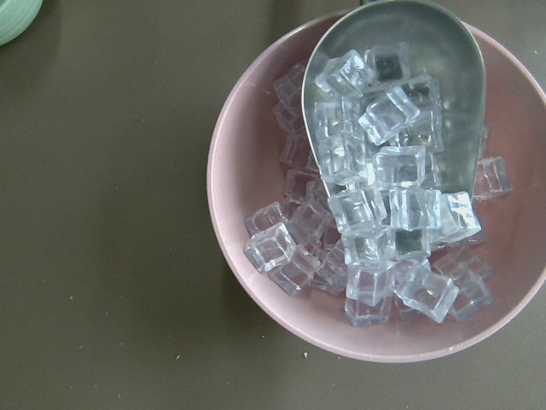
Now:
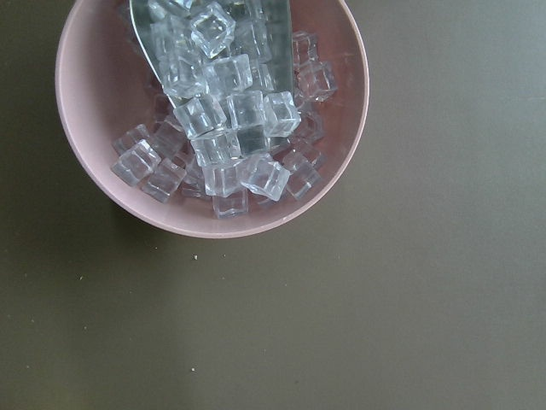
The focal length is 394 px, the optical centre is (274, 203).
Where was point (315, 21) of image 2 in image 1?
[493, 111]
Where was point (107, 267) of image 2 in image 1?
[207, 349]
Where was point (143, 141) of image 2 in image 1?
[282, 225]
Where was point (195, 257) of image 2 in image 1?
[305, 354]
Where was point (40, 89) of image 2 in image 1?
[171, 149]
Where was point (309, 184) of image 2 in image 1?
[473, 303]
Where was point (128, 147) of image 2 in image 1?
[262, 228]
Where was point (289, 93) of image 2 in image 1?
[466, 194]
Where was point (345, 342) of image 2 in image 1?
out of view
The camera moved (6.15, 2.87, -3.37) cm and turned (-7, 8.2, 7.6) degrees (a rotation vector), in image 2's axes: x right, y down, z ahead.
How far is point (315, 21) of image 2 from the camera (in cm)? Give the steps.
Same point in image 1: (493, 111)
Lens distortion: small
With the camera's turn undone = (493, 111) rotated by (7, -8.2, -7.6) degrees = (415, 42)
Shift in x = 415 − 315 = 100 px
Pixels from centre = 415 − 274 = 141 px
Depth = (focal length × move right − pixels from centre × move ahead) ÷ shift = (394 × 6.15 − 141 × (-3.37)) ÷ 100 = (2423.1 − (-475.17)) ÷ 100 = 2898.27 ÷ 100 = 29.0 cm
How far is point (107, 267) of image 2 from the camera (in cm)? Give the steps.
Same point in image 1: (207, 349)
Lens distortion: small
With the camera's turn undone = (207, 349) rotated by (7, -8.2, -7.6) degrees = (168, 311)
Shift in x = 168 − 107 = 61 px
Pixels from centre = 168 − 274 = -106 px
Depth = (focal length × move right − pixels from centre × move ahead) ÷ shift = (394 × 6.15 − (-106) × (-3.37)) ÷ 61 = (2423.1 − 357.22) ÷ 61 = 2065.88 ÷ 61 = 33.9 cm
